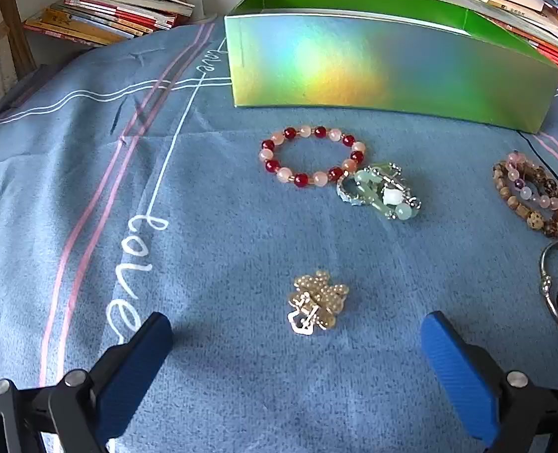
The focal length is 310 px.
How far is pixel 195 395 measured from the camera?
3.90 inches

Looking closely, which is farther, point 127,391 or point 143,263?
point 143,263

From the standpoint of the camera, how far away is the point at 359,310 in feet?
0.389

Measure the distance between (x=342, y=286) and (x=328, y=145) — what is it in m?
0.103

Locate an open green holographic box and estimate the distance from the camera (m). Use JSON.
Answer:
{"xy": [393, 67], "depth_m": 0.180}

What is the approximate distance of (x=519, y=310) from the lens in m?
0.108

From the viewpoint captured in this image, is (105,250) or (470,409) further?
(105,250)

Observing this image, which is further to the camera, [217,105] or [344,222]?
[217,105]

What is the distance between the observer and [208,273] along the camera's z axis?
133mm

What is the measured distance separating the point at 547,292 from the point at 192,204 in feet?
0.640

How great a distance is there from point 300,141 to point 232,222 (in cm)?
7.5

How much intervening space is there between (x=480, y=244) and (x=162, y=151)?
0.202 meters

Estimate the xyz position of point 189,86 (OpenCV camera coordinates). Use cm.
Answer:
(-8.4, -13.0, 25.5)

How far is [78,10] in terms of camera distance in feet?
1.076

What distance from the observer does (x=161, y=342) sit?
10.2cm

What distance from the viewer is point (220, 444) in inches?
3.43

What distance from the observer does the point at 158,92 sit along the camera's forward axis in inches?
9.91

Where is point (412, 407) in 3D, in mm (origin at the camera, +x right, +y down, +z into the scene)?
(49, 67, 91)
